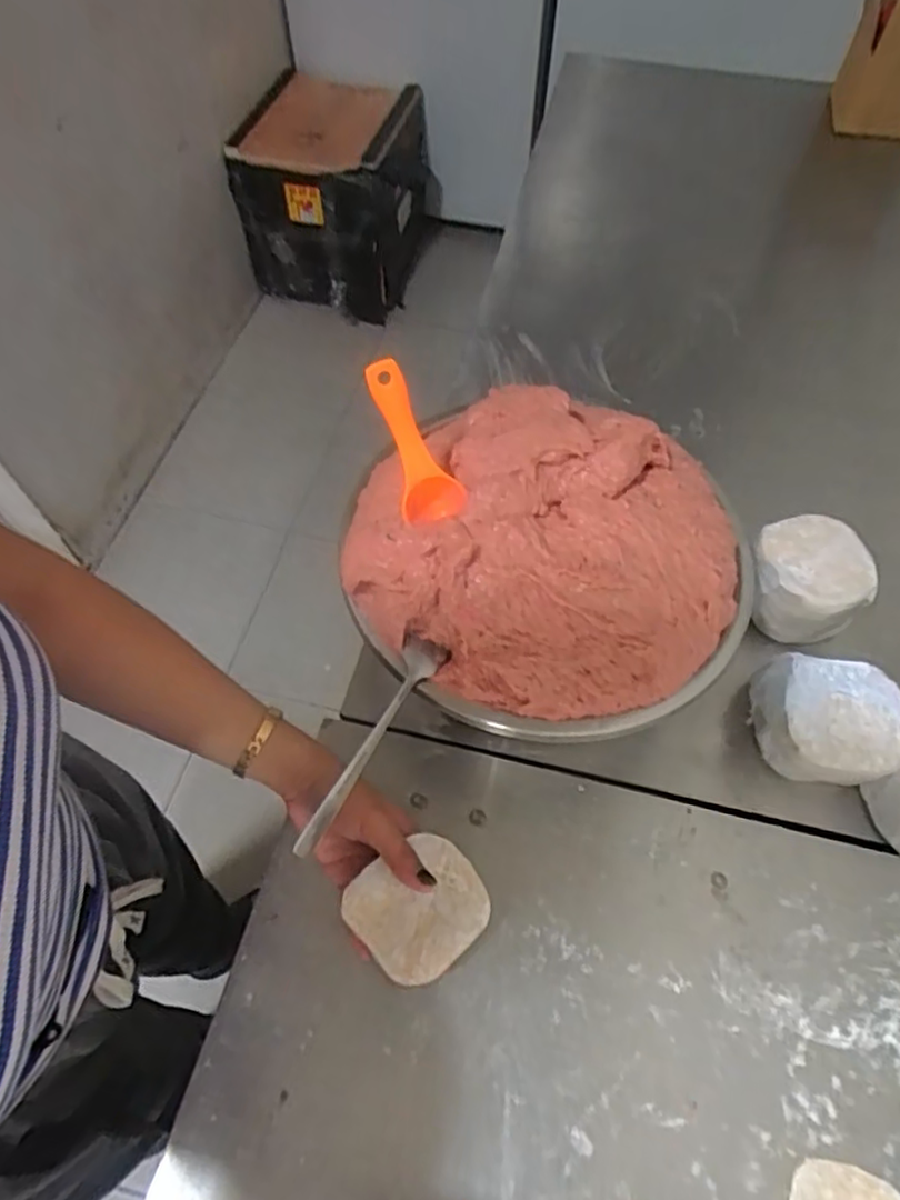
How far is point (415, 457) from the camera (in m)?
0.415
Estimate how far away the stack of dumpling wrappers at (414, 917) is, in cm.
45.0
